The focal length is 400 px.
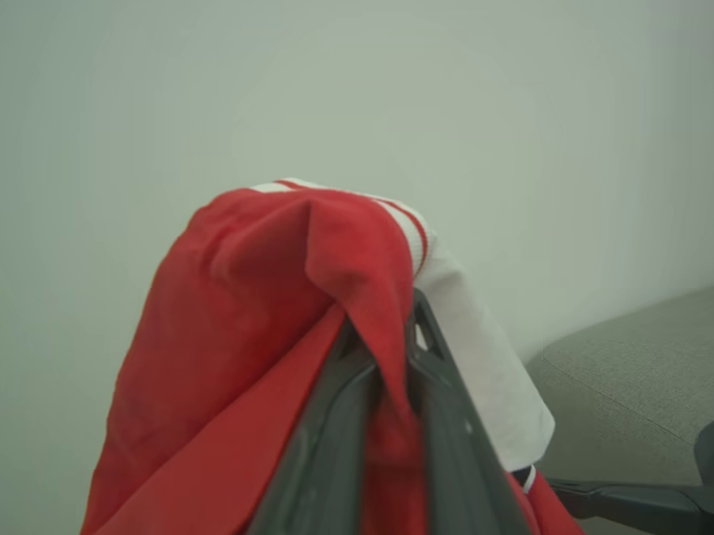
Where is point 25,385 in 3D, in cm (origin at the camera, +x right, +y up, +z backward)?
(-39.6, -14.2, -47.7)

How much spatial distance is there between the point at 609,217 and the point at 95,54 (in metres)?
0.78

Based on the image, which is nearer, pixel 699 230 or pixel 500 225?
pixel 500 225

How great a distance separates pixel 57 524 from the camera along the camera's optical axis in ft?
1.71

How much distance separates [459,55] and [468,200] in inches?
7.81

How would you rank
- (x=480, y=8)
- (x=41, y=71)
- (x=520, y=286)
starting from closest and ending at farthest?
(x=41, y=71) → (x=480, y=8) → (x=520, y=286)

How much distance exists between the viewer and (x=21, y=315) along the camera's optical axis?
46.2 cm

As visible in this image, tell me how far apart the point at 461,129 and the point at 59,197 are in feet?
1.65

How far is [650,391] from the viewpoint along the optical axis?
1.542ft

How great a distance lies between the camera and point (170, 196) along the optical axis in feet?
1.57

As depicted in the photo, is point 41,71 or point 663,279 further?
point 663,279

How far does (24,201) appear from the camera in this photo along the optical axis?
43.9cm

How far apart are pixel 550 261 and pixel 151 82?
2.074 feet

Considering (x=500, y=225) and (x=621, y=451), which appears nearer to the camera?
(x=621, y=451)

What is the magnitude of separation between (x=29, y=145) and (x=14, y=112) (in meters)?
0.03

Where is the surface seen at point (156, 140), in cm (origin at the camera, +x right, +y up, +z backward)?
(-22.3, 14.2, -45.9)

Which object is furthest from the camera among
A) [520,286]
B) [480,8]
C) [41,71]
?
[520,286]

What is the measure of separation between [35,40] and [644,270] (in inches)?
38.67

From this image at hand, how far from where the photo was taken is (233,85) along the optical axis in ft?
1.53

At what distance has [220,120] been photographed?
0.47 metres

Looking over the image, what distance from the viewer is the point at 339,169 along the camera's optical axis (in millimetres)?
527

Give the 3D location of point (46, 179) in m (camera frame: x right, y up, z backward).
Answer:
(-0.332, 0.095, -0.439)

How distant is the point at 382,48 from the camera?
50.0 centimetres
